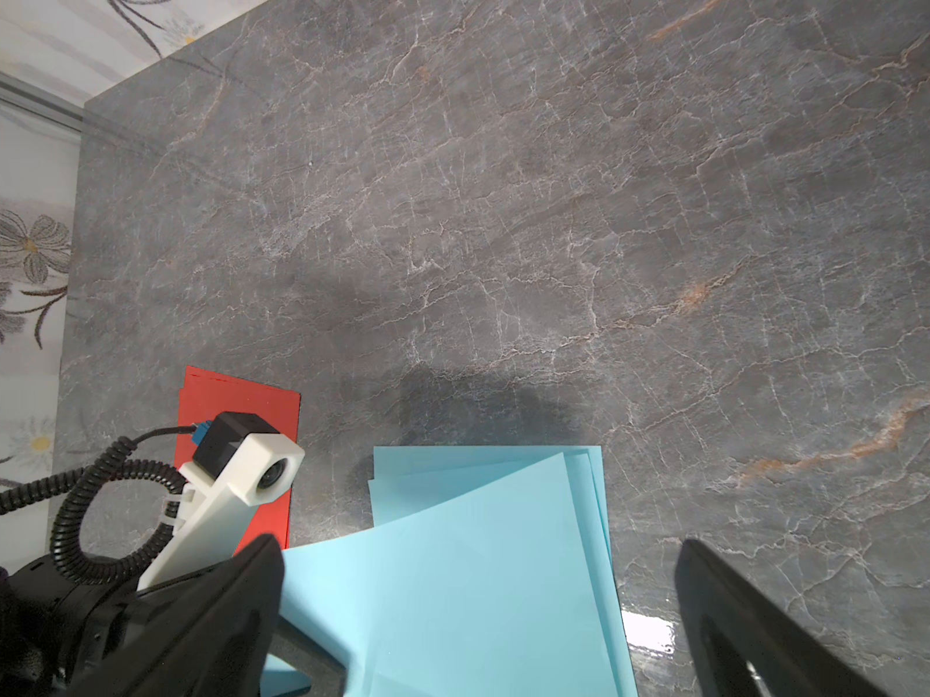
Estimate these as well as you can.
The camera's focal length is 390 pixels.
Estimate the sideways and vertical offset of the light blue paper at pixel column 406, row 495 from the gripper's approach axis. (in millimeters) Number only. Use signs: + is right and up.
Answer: (-57, -163)
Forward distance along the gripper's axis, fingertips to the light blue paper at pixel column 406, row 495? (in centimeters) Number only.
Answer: 17.2
